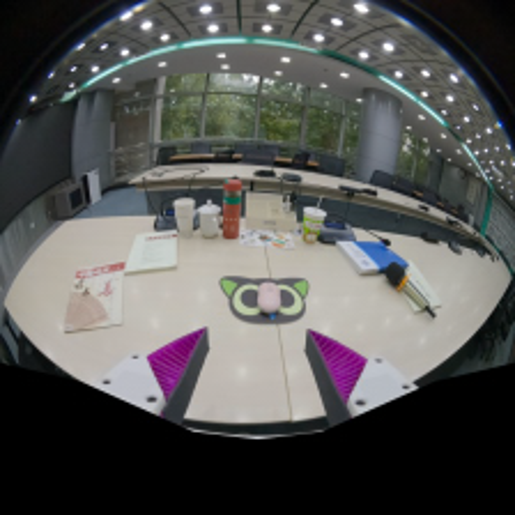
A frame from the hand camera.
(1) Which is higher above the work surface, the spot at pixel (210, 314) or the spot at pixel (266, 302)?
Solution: The spot at pixel (266, 302).
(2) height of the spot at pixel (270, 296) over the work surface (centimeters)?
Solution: 3.3 centimeters.
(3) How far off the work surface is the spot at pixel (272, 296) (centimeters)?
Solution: 3.2 centimeters.
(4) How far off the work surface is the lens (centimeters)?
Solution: 37.7 centimeters.
